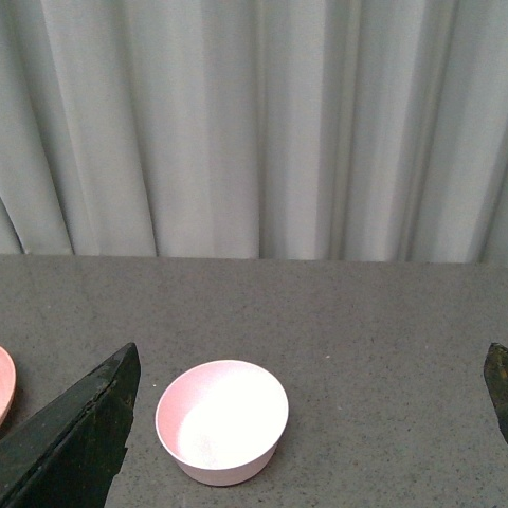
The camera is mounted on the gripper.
Specify the displacement of the fingertips to the bowl at (222, 412), resolved along the gripper's left-right, up-down and forward-back axes. Use cm. Digits only. Use signs: + is right and up and forward.
(-5.6, -27.6, +21.3)
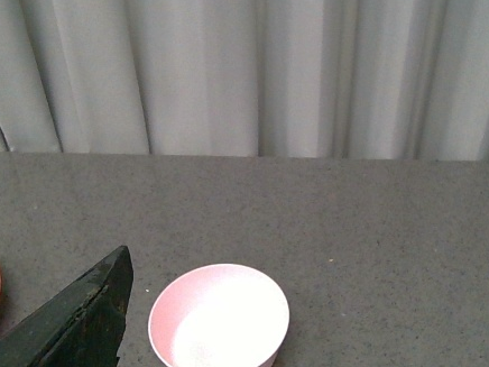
Specify the displacement of the fingertips to the bowl at (218, 324), resolved along the gripper's left-right, up-down and forward-back axes. Use cm. Digits only. Positive means right and up and forward.
(-5.7, -27.7, +20.8)
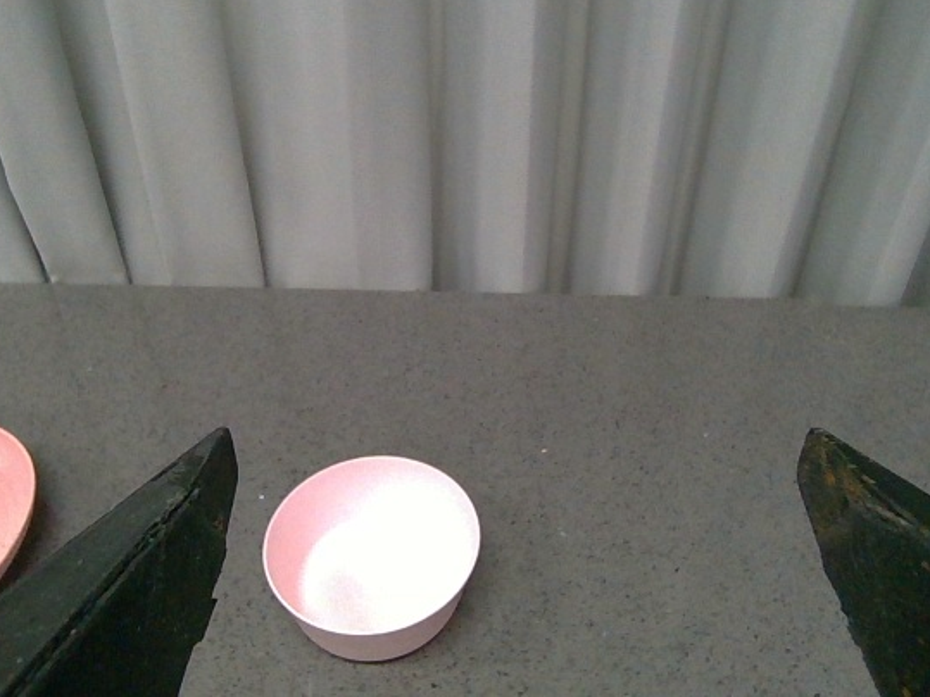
Specify the displacement of the fingertips to the bowl at (371, 542), resolved along the gripper's left-right, up-down and forward-back axes. Use cm. Digits only. Positive means right and up and forward.
(-5.5, -27.6, +21.2)
